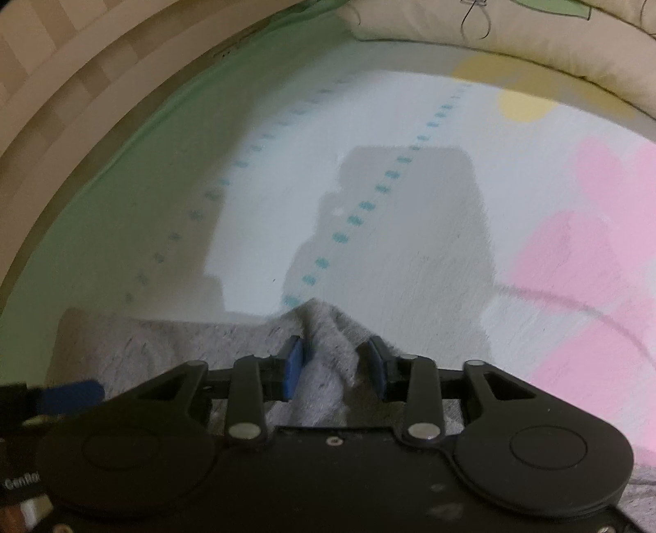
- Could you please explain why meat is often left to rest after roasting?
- Resting helps the meat hold on to more of its juices when it is sliced.
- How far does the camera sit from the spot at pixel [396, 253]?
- 202 mm
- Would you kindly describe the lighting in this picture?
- The lighting is uneven, with a bright patch in the middle and distinct shadows across the patterned fabric.
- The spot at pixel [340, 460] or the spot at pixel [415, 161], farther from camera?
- the spot at pixel [415, 161]
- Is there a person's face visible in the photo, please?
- No, there is no face visible in the photo.
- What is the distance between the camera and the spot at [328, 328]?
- 155 mm
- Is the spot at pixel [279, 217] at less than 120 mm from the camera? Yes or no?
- no
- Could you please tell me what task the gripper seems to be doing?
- Handling a grey cloth
